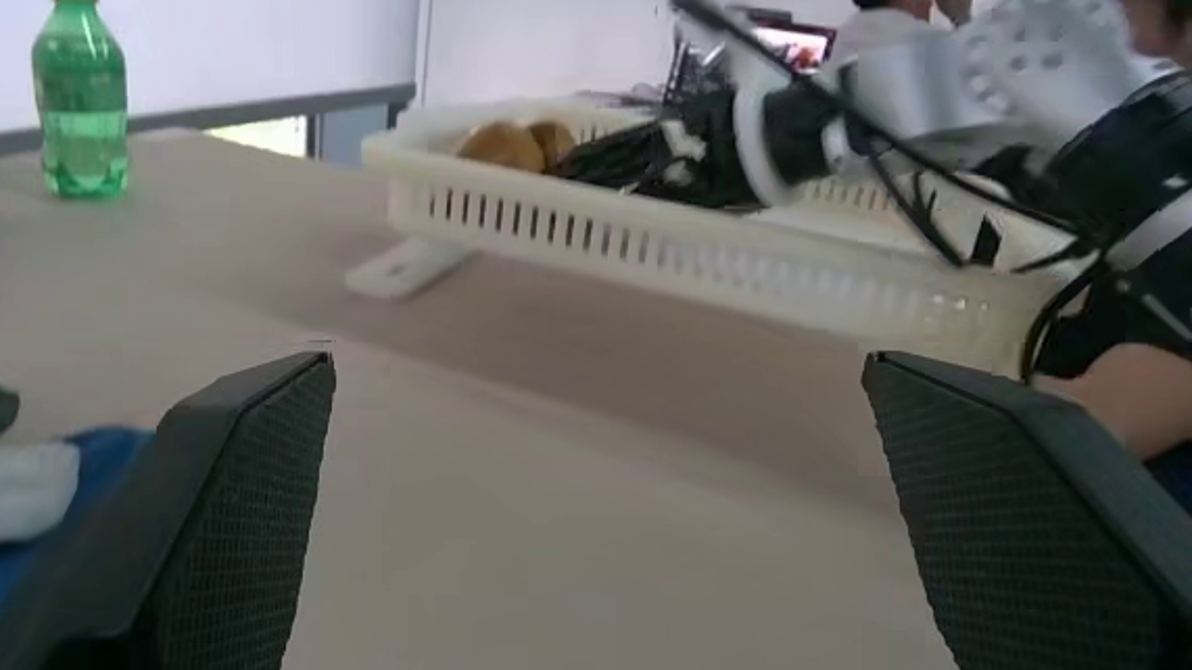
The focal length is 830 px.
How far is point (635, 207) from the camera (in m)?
0.370
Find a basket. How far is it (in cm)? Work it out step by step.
Position in the image: (838, 266)
Endpoints: (368, 138), (1046, 300)
Apparent span = sqrt((1046 - 368)**2 + (300 - 138)**2) = 697 px
True span ~ 31.6 cm
Distance from the camera = focal length * true span / apparent span = 830 * 31.6 / 697 = 37.6 cm
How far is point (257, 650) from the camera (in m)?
0.075
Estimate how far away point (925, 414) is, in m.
0.090
